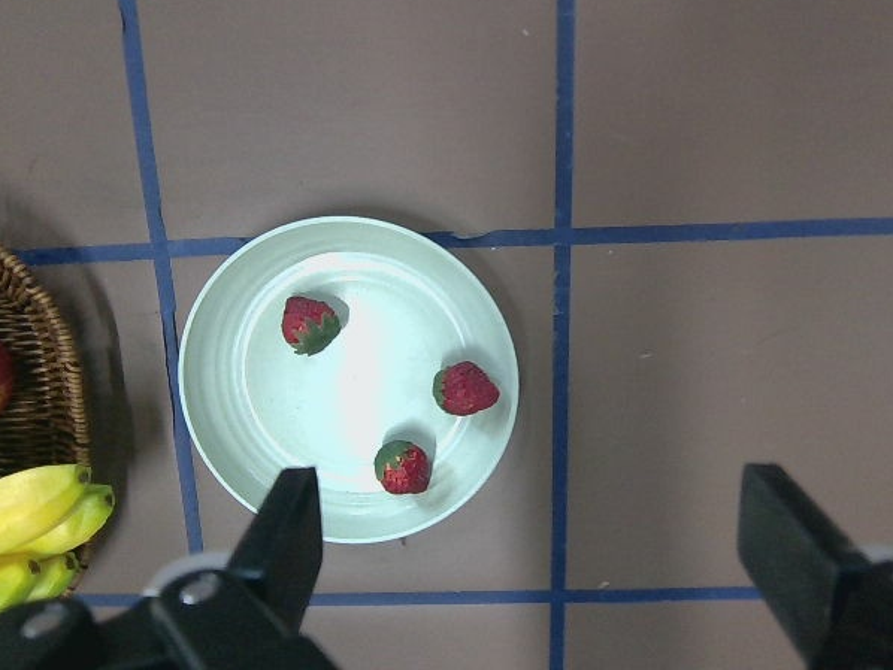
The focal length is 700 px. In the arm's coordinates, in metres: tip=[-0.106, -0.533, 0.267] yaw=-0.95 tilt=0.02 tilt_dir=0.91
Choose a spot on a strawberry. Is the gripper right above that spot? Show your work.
Strawberry: pixel (311, 323)
Going straight down, the gripper lands at: (509, 293)
Error right in the image ≈ -0.110 m
Error up in the image ≈ -0.010 m
Image right, in the arm's axes = (cos(yaw), sin(yaw)) = (cos(-0.95), sin(-0.95)) = (0.582, -0.813)
Image up, in the arm's axes = (-sin(yaw), cos(yaw)) = (0.813, 0.582)
Move = error right × image right + error up × image up = -0.110 × (0.582, -0.813) + (-0.010) × (0.813, 0.582) = (-0.072, 0.084) m
Target = tip + move = (-0.106, -0.533) + (-0.072, 0.084) = (-0.178, -0.449) m
Length of the move = √((-0.072)² + 0.084²) = 0.111 m
Lined up (within 0.02 m)? 0.111 ≥ 0.02, so no
